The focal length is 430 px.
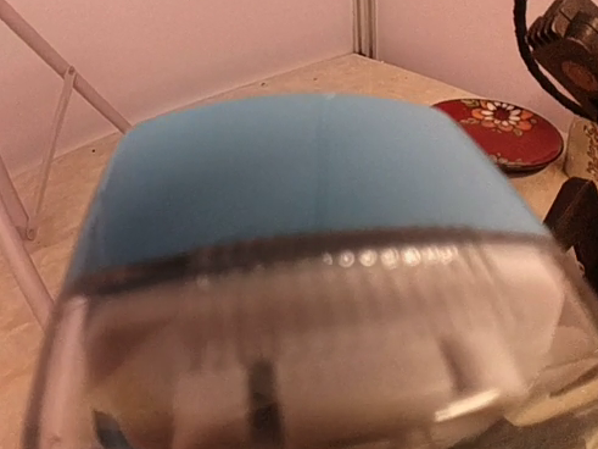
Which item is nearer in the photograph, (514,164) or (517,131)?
(514,164)

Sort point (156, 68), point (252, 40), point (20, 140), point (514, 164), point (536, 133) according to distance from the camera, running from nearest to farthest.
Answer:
point (514, 164) → point (536, 133) → point (20, 140) → point (156, 68) → point (252, 40)

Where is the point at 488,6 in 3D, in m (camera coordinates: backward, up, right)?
(-0.522, 0.310, 0.274)

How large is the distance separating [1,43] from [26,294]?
407 millimetres

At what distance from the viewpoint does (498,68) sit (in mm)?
559

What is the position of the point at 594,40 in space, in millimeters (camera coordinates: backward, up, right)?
(-100, 55, 90)

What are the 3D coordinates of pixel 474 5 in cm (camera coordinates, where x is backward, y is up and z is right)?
(-54.0, 31.9, 25.9)

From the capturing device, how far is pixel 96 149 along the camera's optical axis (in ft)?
1.621

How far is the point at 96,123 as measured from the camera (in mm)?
539

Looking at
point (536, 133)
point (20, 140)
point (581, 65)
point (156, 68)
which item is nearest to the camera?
point (581, 65)

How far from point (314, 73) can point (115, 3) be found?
31.0cm

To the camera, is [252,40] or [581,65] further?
[252,40]

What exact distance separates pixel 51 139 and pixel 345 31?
56.6cm

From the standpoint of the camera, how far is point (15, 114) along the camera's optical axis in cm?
46.1

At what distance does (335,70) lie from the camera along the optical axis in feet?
2.097

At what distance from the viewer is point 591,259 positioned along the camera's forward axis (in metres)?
0.165

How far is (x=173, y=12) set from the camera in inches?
20.79

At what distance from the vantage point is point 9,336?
0.879 feet

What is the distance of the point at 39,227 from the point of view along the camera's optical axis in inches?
14.78

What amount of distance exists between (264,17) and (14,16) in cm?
42.4

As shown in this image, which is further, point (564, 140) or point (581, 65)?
point (564, 140)

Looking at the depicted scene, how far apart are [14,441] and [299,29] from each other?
2.201 feet

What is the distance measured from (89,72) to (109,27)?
0.214 feet
